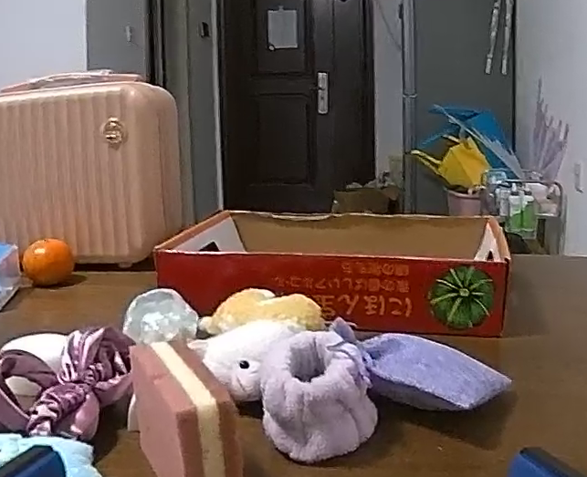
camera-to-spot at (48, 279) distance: 79.6 centimeters
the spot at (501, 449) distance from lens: 39.9 centimeters
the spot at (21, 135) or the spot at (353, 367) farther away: The spot at (21, 135)
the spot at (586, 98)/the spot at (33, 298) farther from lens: The spot at (586, 98)
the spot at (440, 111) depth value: 301.3 centimeters
